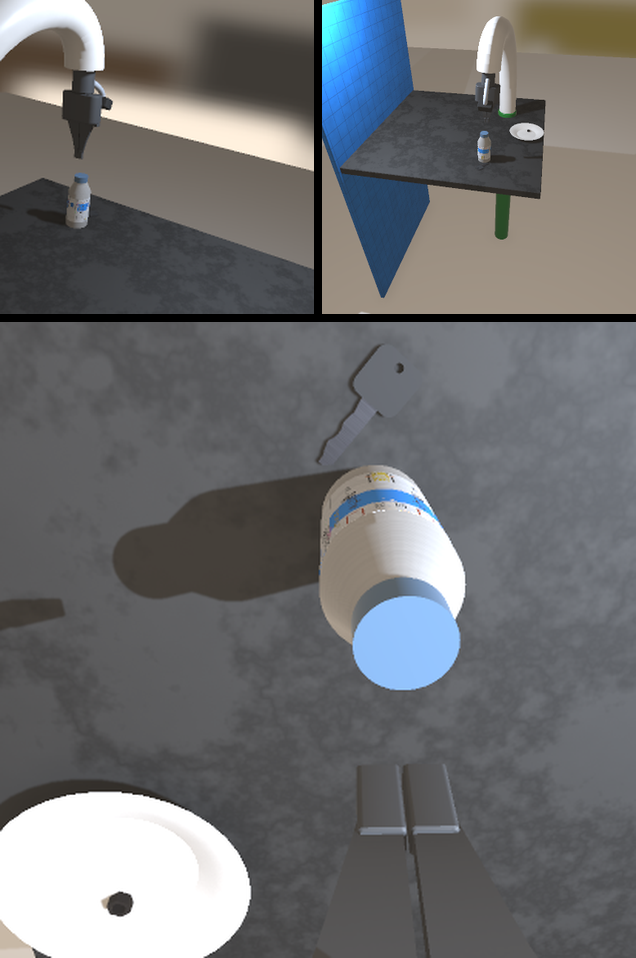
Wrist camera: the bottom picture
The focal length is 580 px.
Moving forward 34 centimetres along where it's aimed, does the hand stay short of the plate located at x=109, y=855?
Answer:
no
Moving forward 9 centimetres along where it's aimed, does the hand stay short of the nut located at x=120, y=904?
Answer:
yes
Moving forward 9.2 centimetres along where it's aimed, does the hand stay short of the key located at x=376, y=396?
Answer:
yes
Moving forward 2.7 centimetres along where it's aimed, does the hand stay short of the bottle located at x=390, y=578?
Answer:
yes
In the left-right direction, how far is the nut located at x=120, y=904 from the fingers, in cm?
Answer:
About 15.4 centimetres to the left, I think.
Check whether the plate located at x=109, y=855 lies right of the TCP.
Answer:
no
